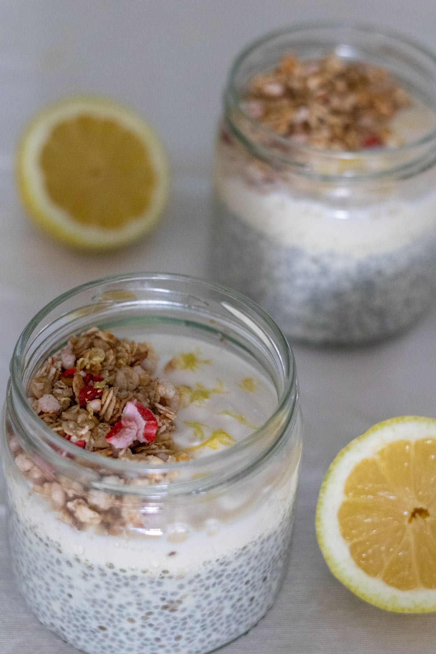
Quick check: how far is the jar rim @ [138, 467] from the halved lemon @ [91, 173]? That's roughly 22.0 cm.
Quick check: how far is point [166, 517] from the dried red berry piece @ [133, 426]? That's roughly 2.6 cm.
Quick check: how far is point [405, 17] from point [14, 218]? That's roughly 19.0 cm.
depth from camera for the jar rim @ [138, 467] The depth is 31.6 cm.
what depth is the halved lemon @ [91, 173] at Roughly 51.1 cm from the viewpoint.
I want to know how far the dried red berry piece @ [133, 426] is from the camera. 33.4 cm from the camera.
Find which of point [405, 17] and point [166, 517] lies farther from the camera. Point [405, 17] is the farther one.
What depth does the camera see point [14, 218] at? The camera is 53.7 cm from point [14, 218].
